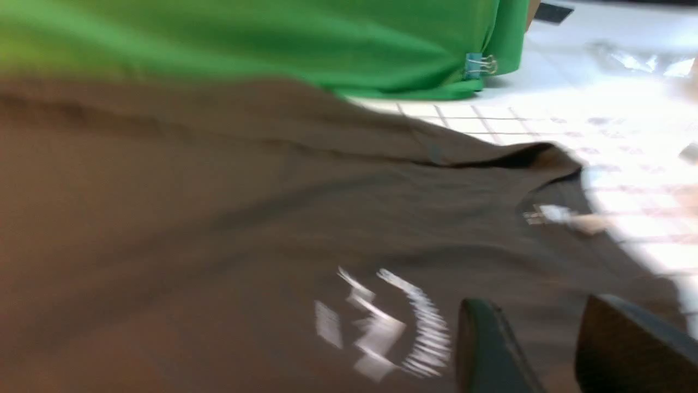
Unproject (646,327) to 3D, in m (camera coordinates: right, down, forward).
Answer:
(0.053, 0.023, 0.092)

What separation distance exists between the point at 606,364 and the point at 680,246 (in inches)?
12.13

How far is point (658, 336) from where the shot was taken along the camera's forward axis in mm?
89

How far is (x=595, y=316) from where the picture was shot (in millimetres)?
104

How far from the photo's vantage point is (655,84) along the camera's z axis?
59.6cm

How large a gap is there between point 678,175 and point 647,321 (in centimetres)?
40.4

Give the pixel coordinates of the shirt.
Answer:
[217,219]

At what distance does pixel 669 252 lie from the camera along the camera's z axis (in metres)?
0.35

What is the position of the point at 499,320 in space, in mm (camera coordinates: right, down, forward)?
(28, 23, 97)

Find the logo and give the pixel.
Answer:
[381,327]

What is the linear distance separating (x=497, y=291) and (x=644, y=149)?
0.28 m

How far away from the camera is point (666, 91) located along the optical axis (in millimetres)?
577

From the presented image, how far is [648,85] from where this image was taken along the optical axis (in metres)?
0.60

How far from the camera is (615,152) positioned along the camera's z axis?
476 millimetres

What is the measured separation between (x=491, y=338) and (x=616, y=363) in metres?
0.03

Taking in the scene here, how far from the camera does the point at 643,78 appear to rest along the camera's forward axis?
24.28 inches

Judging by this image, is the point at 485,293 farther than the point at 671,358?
Yes
